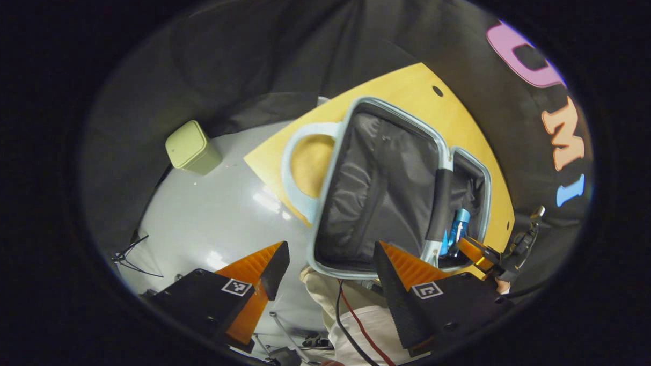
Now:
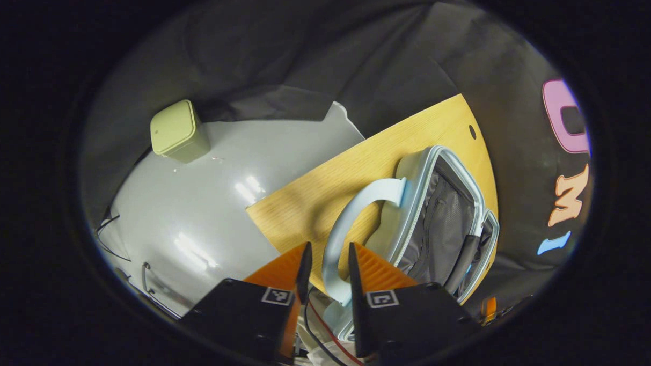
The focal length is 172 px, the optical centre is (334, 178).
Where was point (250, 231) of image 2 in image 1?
[271, 222]
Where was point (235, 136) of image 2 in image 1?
[242, 143]
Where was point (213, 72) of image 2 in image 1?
[210, 94]
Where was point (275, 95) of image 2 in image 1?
[266, 102]
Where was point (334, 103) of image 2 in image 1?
[320, 98]
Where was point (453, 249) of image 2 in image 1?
[423, 183]
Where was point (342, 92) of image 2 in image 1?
[324, 87]
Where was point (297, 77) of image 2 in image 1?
[279, 84]
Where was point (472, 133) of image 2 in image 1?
[436, 92]
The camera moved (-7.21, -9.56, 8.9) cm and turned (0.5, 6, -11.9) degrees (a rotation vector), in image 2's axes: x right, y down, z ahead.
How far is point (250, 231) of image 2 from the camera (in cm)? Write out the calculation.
Same point in image 1: (271, 222)
Lens distortion: too large to triangulate
Depth ≈ 73.5 cm
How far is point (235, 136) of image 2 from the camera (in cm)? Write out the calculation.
Same point in image 1: (242, 143)
Lens distortion: too large to triangulate
Depth ≈ 74.2 cm
